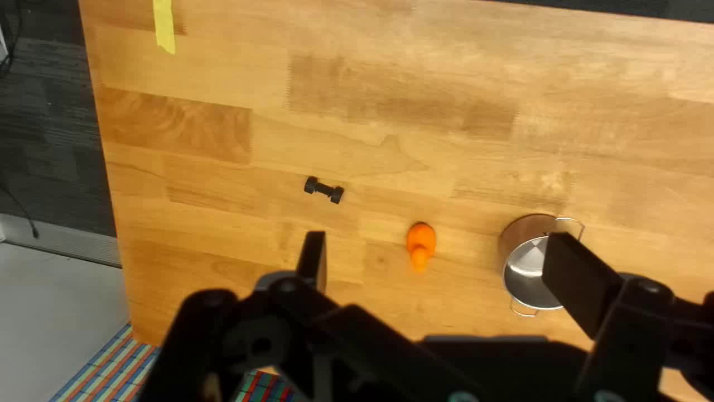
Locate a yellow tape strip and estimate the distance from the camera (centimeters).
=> column 164, row 24, 50.3 cm
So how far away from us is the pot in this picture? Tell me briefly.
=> Somewhere near 52.9 cm.
